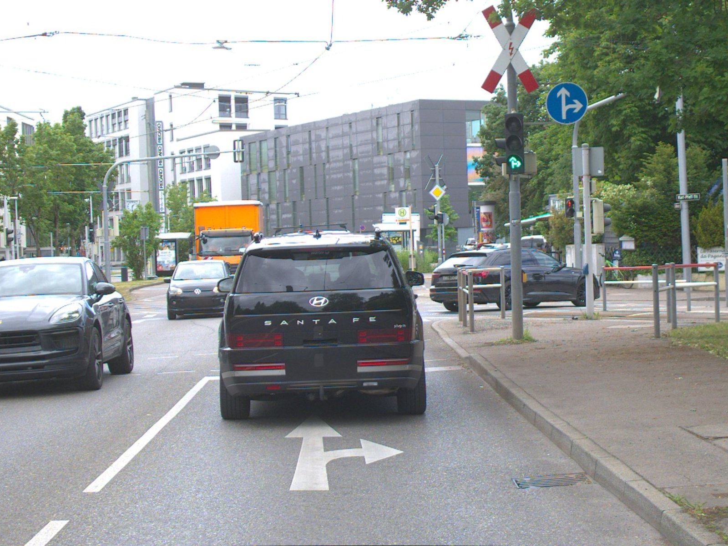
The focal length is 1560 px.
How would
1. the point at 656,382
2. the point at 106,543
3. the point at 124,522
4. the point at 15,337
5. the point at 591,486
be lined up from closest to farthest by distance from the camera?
the point at 106,543 < the point at 124,522 < the point at 591,486 < the point at 656,382 < the point at 15,337

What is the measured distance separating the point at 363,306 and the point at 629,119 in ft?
153

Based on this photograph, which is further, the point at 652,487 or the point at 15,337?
the point at 15,337

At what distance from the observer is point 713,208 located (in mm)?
50359

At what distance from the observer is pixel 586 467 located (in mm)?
10980

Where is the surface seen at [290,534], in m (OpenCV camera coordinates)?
(-0.41, 1.43, 8.61)

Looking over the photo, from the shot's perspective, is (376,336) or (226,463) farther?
(376,336)

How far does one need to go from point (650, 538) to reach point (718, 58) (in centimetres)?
880

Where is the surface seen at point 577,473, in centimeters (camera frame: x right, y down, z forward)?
(146, 137, 1070)

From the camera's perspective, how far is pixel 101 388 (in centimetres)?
1838

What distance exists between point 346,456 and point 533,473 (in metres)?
1.64

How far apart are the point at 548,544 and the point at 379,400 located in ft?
18.1

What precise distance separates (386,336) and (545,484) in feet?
9.86

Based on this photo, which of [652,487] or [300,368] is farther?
[300,368]

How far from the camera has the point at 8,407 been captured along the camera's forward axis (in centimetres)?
1636

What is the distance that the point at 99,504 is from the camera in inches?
378

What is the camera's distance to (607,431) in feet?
38.9

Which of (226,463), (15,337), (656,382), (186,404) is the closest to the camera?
(226,463)

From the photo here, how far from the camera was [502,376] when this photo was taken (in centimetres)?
1713

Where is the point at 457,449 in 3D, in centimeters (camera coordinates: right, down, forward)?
(74, 139, 1239)

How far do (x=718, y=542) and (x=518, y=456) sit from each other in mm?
4242

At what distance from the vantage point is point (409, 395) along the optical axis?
13435 mm

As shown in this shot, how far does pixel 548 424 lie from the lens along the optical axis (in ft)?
43.3
